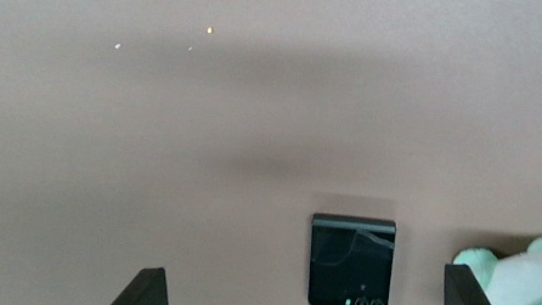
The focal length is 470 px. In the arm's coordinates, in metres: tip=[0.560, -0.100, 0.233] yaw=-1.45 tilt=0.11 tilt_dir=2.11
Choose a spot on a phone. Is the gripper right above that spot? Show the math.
Phone: at (351, 264)
Spot straight below the gripper: (348, 131)
Offset right in the picture ≈ 0.002 m
Offset up in the picture ≈ -0.114 m
Picture right, in the arm's axes = (cos(yaw), sin(yaw)) = (cos(-1.45), sin(-1.45)) = (0.121, -0.993)
Picture up, in the arm's axes = (-sin(yaw), cos(yaw)) = (0.993, 0.121)
Move = offset right · picture right + offset up · picture up = 0.002 · (0.121, -0.993) + (-0.114) · (0.993, 0.121) = (-0.113, -0.016) m
Goal = tip + move = (0.560, -0.100) + (-0.113, -0.016) = (0.447, -0.116) m
Distance to move = √((-0.113)² + (-0.016)²) = 0.114 m
Lined up (within 0.02 m)? 0.114 ≥ 0.02, so no
